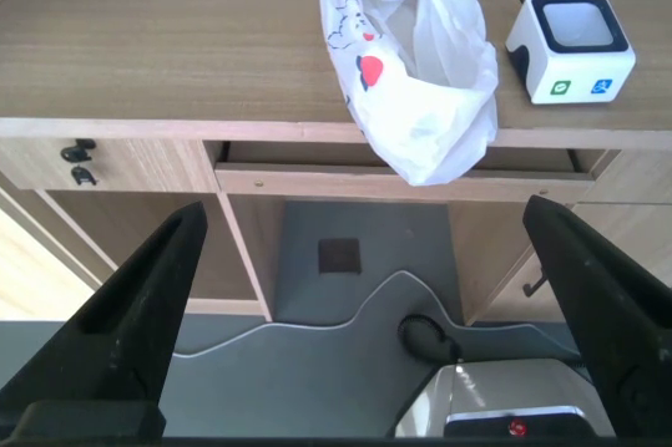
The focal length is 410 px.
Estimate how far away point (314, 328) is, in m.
1.032
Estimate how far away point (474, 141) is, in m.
0.394
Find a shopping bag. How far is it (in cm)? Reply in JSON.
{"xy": [418, 91], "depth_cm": 32.7}
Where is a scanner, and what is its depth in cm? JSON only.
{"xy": [569, 49], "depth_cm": 41.6}
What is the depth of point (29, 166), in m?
0.533
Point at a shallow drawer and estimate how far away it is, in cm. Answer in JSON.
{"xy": [299, 167], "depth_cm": 53.3}
